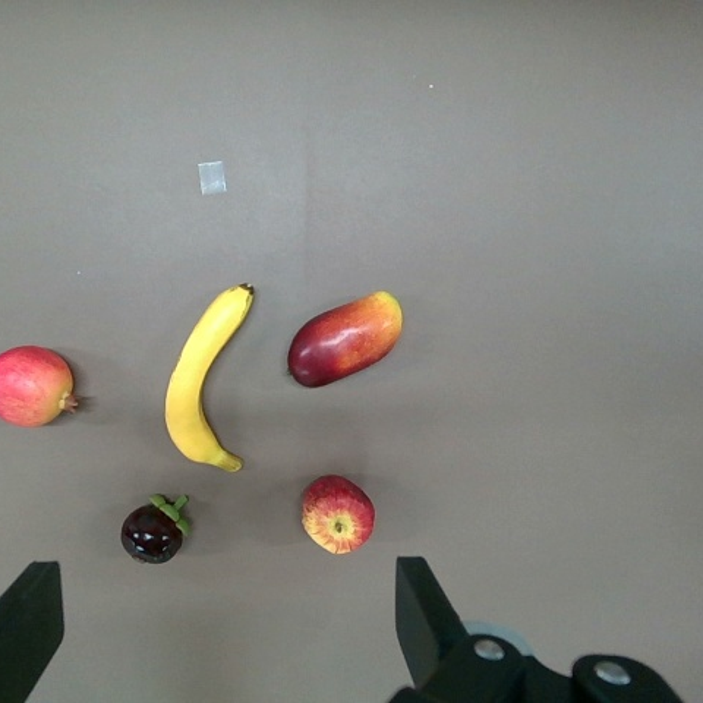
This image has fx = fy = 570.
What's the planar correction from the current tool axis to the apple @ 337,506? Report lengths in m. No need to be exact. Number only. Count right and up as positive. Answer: [0.08, -0.11]
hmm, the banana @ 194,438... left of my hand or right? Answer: left
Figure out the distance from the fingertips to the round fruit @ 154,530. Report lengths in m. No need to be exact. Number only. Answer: 0.42
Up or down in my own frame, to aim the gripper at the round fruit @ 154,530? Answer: down
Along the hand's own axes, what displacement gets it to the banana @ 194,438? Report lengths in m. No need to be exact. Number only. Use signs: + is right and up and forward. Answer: [-0.06, -0.05, 0.39]
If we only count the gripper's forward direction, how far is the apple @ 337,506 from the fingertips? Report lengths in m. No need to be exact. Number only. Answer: 0.37
